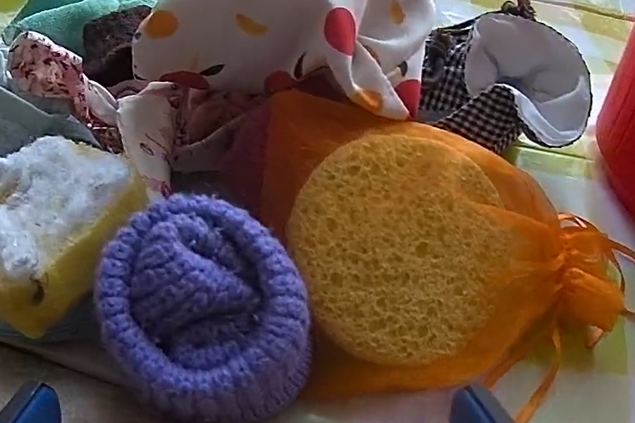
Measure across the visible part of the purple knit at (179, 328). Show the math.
Actual size ≈ 4.8 cm
Endpoints: (118, 364), (292, 263)
Size in the image = sqrt((292 - 118)^2 + (364 - 263)^2) = 201 px
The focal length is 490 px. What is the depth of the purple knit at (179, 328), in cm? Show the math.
Depth = focal length * actual size / size in the image = 490 * 4.8 / 201 = 11.7 cm
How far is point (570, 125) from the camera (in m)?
0.182
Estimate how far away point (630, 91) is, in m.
0.175
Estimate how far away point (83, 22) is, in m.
0.254
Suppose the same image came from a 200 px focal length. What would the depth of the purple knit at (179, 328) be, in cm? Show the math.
Depth = focal length * actual size / size in the image = 200 * 4.8 / 201 = 4.8 cm
